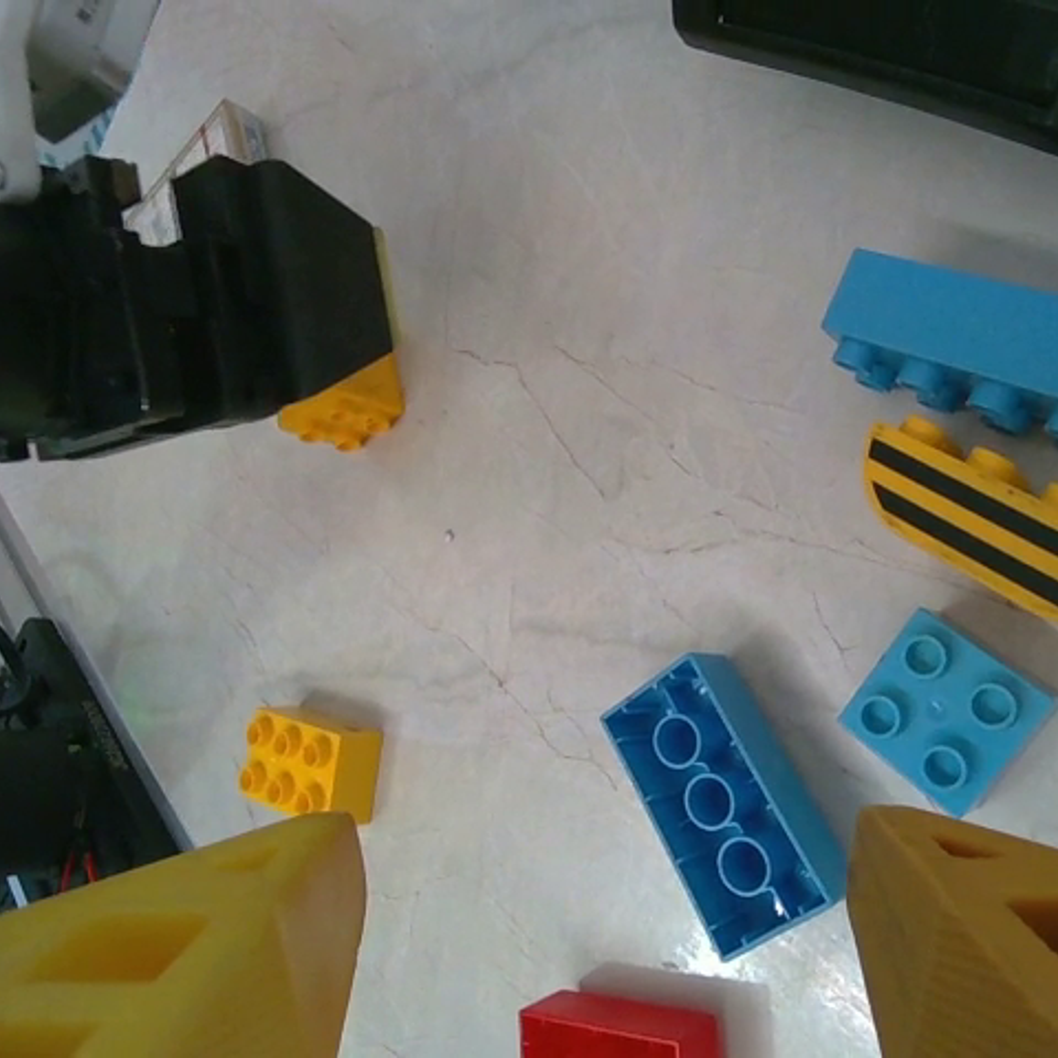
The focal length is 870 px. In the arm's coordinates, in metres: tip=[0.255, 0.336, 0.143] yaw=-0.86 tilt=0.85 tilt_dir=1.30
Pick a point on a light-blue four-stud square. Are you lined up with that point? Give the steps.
Light-blue four-stud square: pixel (951, 706)
Spot straight below the gripper: (906, 783)
Error right in the picture ≈ 0.014 m
Error up in the picture ≈ 0.017 m
Picture right, in the arm's axes = (cos(yaw), sin(yaw)) = (cos(-0.86), sin(-0.86)) = (0.652, -0.758)
Picture up, in the arm's axes = (-sin(yaw), cos(yaw)) = (0.758, 0.652)
Move = error right * picture right + error up * picture up = 0.014 * (0.652, -0.758) + 0.017 * (0.758, 0.652) = (0.022, 0.000) m
Target = tip + move = (0.255, 0.336) + (0.022, 0.000) = (0.277, 0.336) m
Distance to move = sqrt(0.022^2 + 0.000^2) = 0.022 m
Lined up (within 0.02 m)? 0.022 >= 0.02, so no
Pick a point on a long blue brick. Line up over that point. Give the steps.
Long blue brick: pixel (995, 351)
Spot straight below the gripper: (906, 783)
Error right in the picture ≈ 0.033 m
Error up in the picture ≈ 0.085 m
Picture right, in the arm's axes = (cos(yaw), sin(yaw)) = (cos(-0.86), sin(-0.86)) = (0.652, -0.758)
Picture up, in the arm's axes = (-sin(yaw), cos(yaw)) = (0.758, 0.652)
Move = error right * picture right + error up * picture up = 0.033 * (0.652, -0.758) + 0.085 * (0.758, 0.652) = (0.086, 0.030) m
Target = tip + move = (0.255, 0.336) + (0.086, 0.030) = (0.341, 0.366) m
Distance to move = sqrt(0.086^2 + 0.030^2) = 0.091 m
Already lined up (within 0.02 m)? 0.091 >= 0.02, so no
